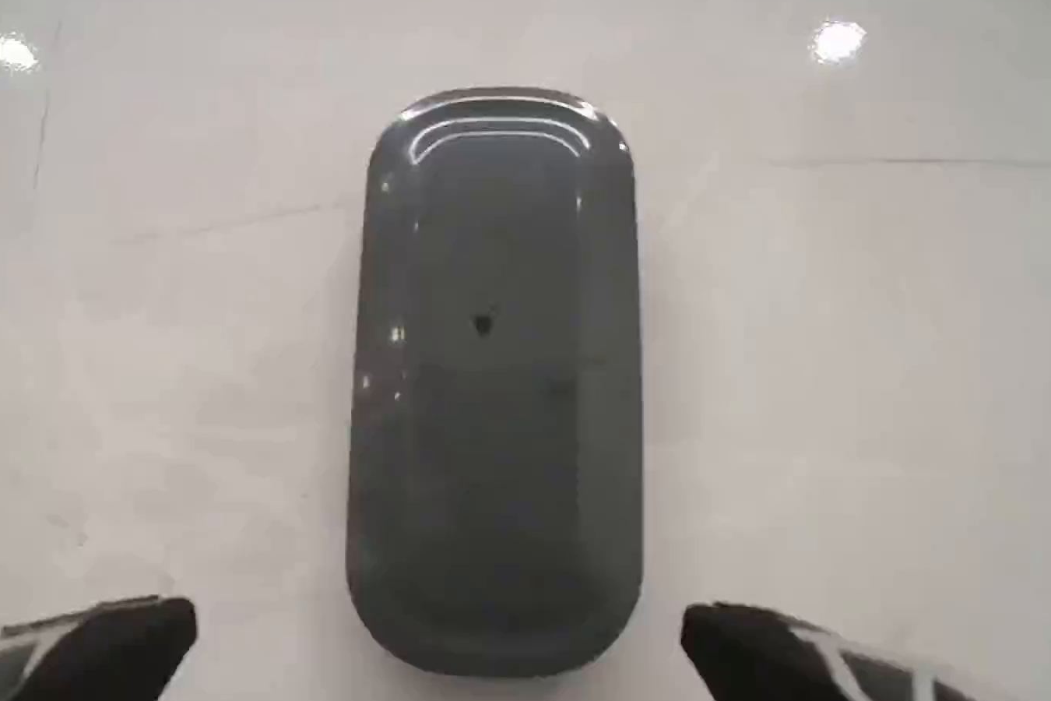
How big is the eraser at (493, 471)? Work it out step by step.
Actual size ≈ 12.5 cm
Edges: (493, 89), (493, 677)
Size in the image = 677 - 89 = 588 px
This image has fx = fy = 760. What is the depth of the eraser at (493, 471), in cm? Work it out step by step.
Depth = focal length · actual size / size in the image = 760 · 12.5 / 588 = 16.2 cm
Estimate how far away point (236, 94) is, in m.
0.197
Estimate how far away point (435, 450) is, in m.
0.150
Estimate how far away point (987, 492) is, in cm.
16.3
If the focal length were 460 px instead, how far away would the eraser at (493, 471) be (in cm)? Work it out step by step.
Depth = focal length · actual size / size in the image = 460 · 12.5 / 588 = 9.8 cm
